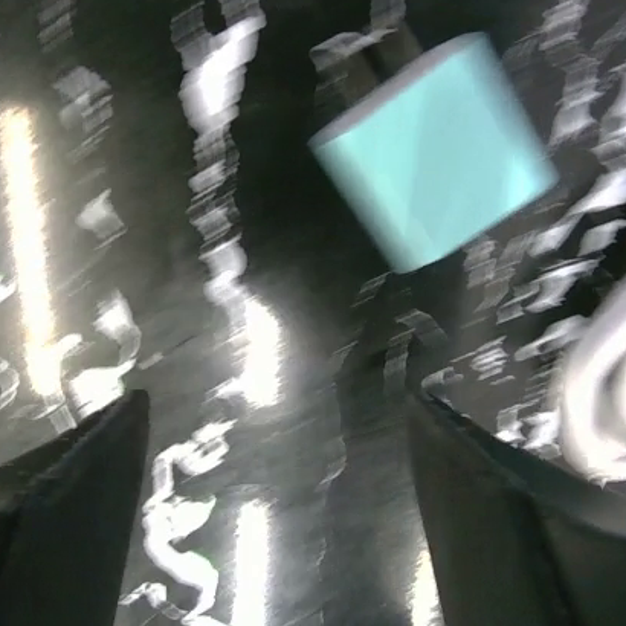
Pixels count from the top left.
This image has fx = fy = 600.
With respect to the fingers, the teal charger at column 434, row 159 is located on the right.
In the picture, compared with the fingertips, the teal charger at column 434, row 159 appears higher.
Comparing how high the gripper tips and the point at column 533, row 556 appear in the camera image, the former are higher.
